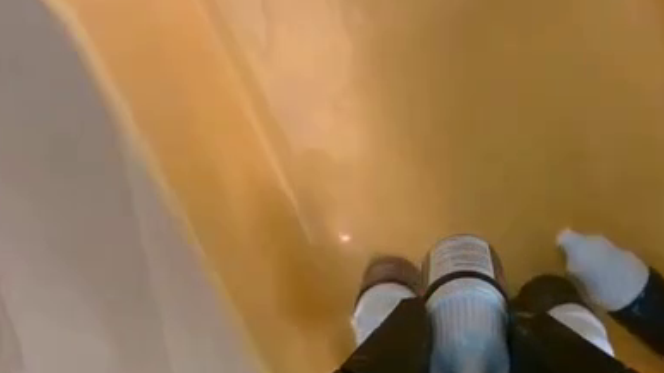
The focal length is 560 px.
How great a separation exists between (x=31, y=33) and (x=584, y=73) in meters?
0.153

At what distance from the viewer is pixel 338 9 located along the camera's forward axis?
0.156m

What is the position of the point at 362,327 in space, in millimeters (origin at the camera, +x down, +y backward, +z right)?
(38, -147, 8)

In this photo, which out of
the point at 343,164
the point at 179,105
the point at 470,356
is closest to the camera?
the point at 470,356

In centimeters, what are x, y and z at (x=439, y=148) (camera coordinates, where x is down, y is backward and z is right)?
(-1.1, -15.7, 3.1)

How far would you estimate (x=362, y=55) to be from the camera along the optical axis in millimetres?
157

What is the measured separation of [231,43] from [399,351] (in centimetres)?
10.8

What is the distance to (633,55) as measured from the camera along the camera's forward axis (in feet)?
0.479

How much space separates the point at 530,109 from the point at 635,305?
2.45 inches

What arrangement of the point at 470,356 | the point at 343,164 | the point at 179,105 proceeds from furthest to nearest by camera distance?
the point at 343,164 → the point at 179,105 → the point at 470,356

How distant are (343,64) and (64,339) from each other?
0.119 m

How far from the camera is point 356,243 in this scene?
0.164 meters

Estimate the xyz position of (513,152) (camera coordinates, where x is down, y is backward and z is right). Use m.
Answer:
(-0.010, -0.155, 0.052)

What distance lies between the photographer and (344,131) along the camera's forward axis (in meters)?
0.160

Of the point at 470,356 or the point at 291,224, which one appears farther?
the point at 291,224

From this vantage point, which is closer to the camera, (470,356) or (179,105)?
(470,356)

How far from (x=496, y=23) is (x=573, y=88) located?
0.093ft

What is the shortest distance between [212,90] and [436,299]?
8.5 cm

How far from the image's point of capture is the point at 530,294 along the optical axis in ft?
0.501

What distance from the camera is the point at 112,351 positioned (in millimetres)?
180

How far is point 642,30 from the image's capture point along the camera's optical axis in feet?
0.472

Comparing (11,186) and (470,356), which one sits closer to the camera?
(470,356)

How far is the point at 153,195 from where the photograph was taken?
0.562ft
